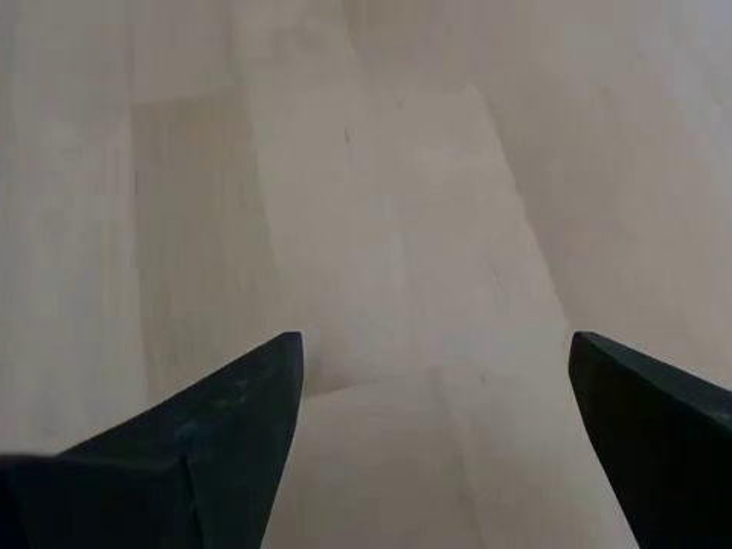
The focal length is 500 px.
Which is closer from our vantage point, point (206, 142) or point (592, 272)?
point (592, 272)

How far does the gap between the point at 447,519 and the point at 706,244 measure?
135mm

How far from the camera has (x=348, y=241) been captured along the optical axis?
183 mm

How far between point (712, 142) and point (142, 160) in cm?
22.7

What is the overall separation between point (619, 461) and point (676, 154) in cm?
15.2

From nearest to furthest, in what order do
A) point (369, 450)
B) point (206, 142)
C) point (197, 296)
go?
1. point (369, 450)
2. point (197, 296)
3. point (206, 142)

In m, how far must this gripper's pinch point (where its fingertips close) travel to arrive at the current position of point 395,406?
0.06

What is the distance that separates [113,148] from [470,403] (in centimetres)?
16.8

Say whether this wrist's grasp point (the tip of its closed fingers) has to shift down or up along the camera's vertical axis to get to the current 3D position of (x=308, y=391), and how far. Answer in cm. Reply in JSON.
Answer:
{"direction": "down", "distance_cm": 2.0}

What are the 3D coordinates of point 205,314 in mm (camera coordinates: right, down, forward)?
(-56, 14, 176)

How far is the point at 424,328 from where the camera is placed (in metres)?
0.17

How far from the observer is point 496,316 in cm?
17.0

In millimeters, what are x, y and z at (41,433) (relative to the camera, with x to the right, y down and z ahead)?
(-104, 51, 165)

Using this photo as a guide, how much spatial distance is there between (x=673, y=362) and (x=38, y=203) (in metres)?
0.24

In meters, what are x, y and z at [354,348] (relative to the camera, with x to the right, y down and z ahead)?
(-0.004, 0.025, 0.169)

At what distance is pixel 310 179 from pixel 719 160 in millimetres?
161

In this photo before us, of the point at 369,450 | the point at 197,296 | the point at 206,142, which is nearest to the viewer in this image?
the point at 369,450

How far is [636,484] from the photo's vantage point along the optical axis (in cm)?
8.2

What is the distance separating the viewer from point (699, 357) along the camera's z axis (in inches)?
6.33

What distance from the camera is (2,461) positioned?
3.7 centimetres

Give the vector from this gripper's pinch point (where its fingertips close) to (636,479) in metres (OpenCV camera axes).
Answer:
(0.030, 0.017, -0.026)

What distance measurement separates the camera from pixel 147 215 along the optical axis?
0.19 meters

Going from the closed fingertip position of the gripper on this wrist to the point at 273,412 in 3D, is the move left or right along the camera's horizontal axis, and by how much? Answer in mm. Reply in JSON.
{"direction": "left", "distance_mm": 33}

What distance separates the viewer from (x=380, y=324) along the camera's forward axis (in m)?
0.17

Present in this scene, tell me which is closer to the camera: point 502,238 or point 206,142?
point 502,238

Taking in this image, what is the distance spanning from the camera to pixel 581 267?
0.17 m
